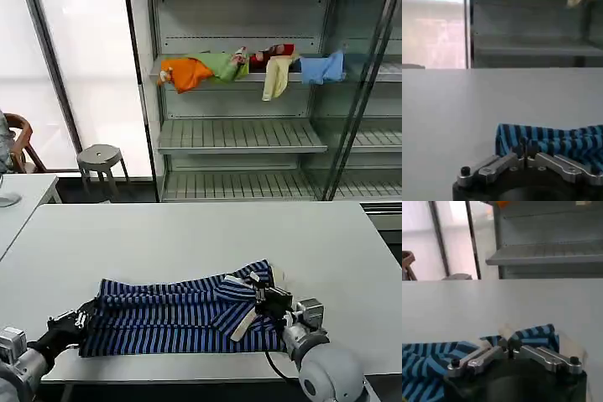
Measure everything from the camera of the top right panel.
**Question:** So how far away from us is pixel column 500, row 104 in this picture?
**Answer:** 40.8 cm

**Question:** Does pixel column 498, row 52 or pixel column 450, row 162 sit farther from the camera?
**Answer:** pixel column 498, row 52

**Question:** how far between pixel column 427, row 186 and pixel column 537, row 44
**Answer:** 117.7 cm

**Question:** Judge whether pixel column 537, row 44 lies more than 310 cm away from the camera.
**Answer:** no

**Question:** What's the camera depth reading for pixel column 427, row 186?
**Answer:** 22.6 cm

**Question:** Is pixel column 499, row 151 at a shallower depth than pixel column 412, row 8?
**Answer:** yes

